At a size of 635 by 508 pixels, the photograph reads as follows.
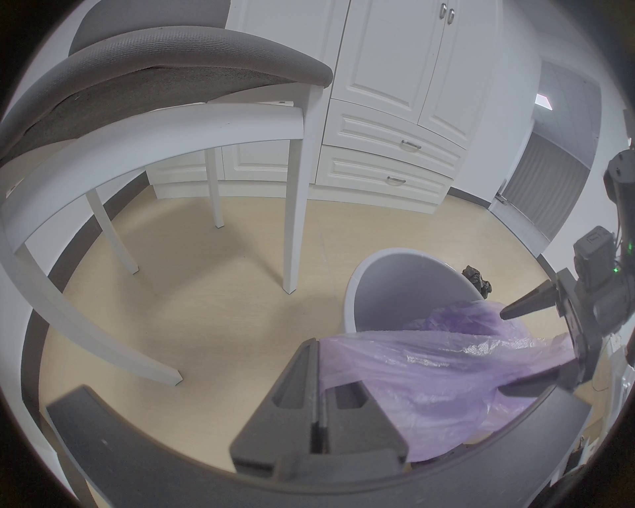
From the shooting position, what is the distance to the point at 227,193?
711 millimetres

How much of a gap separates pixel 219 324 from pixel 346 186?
742mm

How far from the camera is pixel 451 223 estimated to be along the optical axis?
0.95 metres

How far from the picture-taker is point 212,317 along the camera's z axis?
342mm

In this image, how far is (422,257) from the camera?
9.29 inches

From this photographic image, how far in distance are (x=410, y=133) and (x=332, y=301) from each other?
762mm

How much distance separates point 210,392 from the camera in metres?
0.23

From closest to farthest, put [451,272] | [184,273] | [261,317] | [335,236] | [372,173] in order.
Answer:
[451,272] → [261,317] → [184,273] → [335,236] → [372,173]

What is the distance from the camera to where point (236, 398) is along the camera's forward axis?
0.24 metres

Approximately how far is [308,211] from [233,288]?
1.518 ft

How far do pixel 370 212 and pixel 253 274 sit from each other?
2.054 ft

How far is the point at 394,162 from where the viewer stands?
2.282 ft

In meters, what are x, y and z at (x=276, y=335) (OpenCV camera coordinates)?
(-0.088, 0.175, 0.345)

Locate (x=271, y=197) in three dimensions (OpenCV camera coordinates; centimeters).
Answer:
(-21.6, -26.7, 76.8)

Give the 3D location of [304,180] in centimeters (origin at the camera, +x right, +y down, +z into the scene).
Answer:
(-1.8, -10.8, 23.7)

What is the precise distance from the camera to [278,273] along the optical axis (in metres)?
0.47

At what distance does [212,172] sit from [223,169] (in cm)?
24.4

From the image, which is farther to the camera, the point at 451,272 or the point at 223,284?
the point at 223,284

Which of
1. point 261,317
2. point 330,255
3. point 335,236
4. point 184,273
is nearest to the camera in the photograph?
point 261,317

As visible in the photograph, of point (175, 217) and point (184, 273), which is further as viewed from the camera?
point (175, 217)

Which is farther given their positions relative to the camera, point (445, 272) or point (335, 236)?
point (335, 236)

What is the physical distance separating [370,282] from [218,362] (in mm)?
328

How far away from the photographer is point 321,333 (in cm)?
36.6
